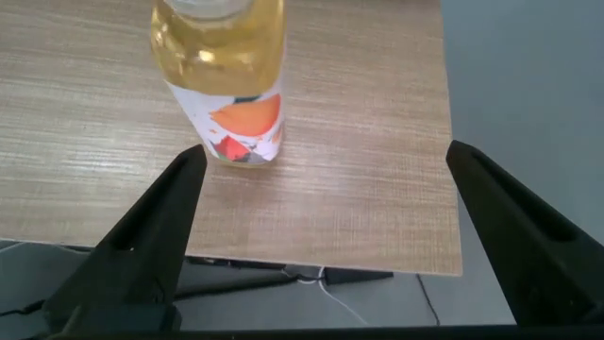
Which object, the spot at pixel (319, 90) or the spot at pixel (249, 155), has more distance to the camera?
spot at pixel (319, 90)
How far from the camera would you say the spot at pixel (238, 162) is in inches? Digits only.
10.0
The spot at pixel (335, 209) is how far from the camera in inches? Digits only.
10.5
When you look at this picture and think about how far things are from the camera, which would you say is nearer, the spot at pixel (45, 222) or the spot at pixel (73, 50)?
spot at pixel (45, 222)
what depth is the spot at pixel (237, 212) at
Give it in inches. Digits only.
10.2
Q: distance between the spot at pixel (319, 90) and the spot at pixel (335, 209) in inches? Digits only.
4.5
